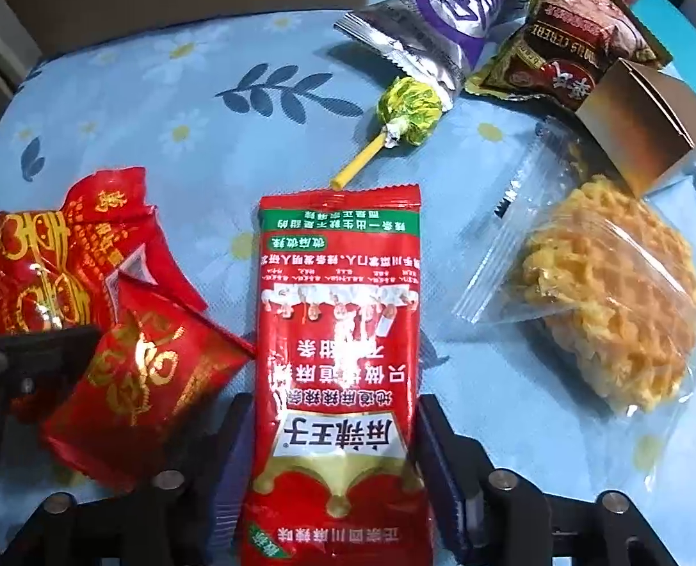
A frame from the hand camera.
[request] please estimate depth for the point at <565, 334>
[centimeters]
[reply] 11.1
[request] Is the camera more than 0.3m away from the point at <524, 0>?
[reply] No.
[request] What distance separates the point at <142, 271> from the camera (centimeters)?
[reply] 11.6
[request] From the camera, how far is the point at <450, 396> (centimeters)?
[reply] 12.2
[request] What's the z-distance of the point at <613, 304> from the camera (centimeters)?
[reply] 10.2
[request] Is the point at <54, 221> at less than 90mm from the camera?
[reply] No.
